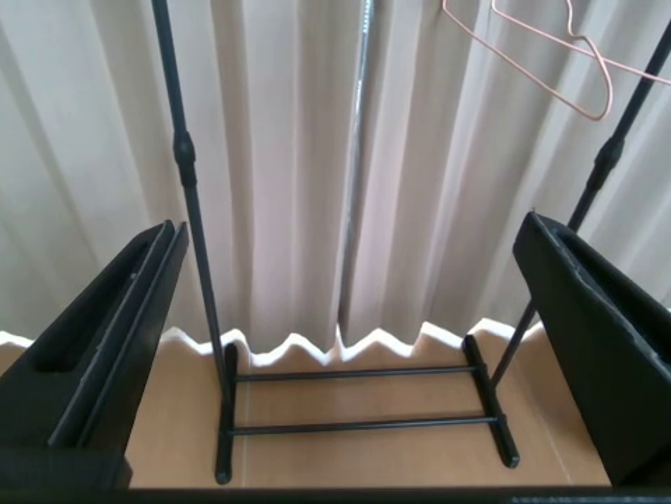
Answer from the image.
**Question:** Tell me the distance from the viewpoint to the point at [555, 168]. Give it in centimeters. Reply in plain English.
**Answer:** Its depth is about 113.7 centimeters.

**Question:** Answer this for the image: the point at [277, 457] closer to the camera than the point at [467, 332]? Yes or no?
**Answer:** Yes

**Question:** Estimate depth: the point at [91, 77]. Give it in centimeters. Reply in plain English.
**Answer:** Approximately 83.3 centimeters.

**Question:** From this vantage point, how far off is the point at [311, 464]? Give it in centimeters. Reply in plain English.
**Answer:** Maybe 118.5 centimeters.

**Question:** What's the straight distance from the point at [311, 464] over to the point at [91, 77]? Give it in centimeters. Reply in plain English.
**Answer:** They're about 102.4 centimeters apart.

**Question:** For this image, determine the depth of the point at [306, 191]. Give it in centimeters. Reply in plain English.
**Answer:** Around 107.2 centimeters.

